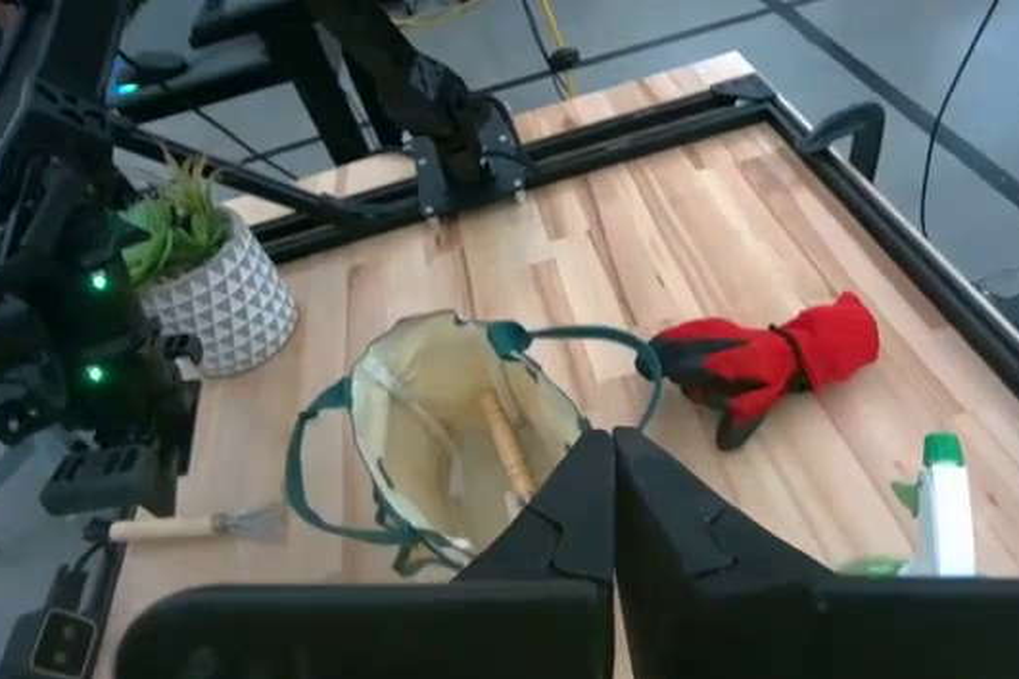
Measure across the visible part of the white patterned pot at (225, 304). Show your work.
Real size ≈ 11.4 cm
Opposite edges: (197, 268), (273, 352)
Size in the image = sqrt((273 - 197)^2 + (352 - 268)^2) = 113 px
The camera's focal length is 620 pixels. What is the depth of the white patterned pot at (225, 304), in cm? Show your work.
Depth = focal length * real size / size in the image = 620 * 11.4 / 113 = 62.5 cm
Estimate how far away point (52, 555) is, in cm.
153.6
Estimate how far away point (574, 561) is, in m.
0.062
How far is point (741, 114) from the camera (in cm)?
73.7
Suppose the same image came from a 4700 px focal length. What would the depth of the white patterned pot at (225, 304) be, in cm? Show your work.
Depth = focal length * real size / size in the image = 4700 * 11.4 / 113 = 474.2 cm
